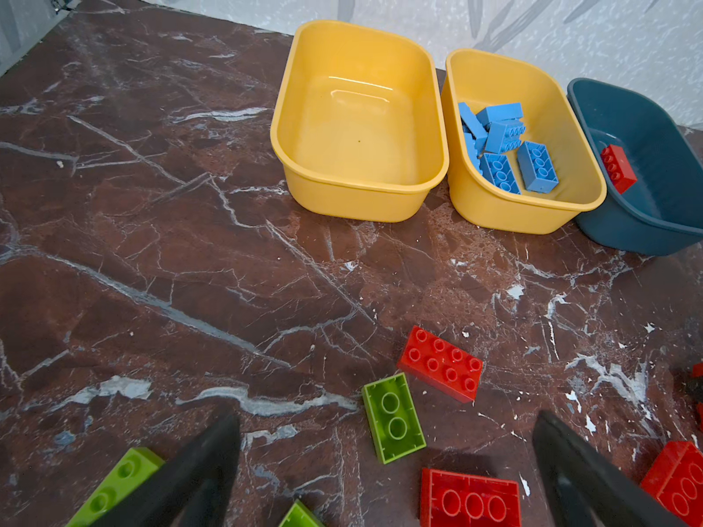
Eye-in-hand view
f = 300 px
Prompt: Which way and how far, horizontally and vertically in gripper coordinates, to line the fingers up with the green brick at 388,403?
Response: To line the gripper up with the green brick at 388,403 in its own frame, it should move 0.4 cm to the right and 9.8 cm down.

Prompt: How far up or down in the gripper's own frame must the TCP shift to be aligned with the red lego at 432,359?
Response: The up/down move of the end effector in its own frame that lines it up with the red lego at 432,359 is 8.2 cm down.

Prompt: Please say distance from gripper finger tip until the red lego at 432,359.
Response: The fingertips are 14.8 cm from the red lego at 432,359.

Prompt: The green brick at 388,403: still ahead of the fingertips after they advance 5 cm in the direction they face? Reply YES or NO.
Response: YES.

